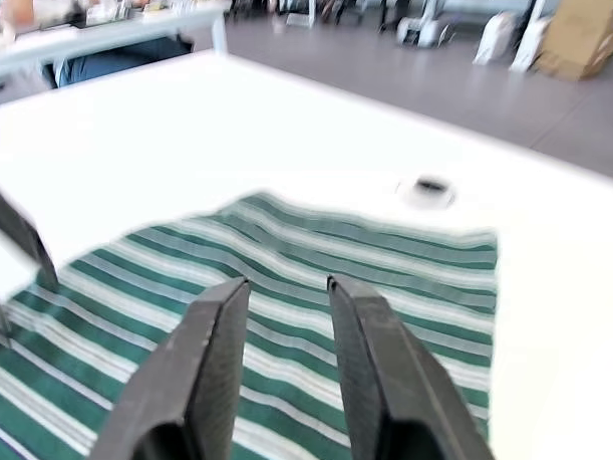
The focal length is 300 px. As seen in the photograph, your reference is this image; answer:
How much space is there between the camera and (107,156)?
389mm

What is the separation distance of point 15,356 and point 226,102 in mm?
424

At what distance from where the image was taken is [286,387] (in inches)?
6.64

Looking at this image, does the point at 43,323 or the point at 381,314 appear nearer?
the point at 381,314

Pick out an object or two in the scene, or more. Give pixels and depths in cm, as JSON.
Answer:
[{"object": "cloth", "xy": [313, 245], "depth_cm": 25.8}]

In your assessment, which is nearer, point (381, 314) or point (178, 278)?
point (381, 314)

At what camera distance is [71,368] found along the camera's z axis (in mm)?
181

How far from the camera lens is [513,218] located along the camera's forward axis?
10.66 inches

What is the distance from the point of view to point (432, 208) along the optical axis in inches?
11.32

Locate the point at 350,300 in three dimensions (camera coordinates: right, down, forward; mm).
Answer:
(11, 18, 76)

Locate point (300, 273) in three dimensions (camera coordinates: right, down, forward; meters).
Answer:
(-0.005, 0.034, 0.235)

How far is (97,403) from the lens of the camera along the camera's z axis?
16.6 cm

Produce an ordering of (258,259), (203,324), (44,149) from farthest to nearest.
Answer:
1. (44,149)
2. (258,259)
3. (203,324)

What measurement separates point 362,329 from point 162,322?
176mm

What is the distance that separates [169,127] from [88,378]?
14.20 inches

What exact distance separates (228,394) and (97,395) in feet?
0.52

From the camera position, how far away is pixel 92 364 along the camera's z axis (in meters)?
0.18

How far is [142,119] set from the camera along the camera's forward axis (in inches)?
18.34
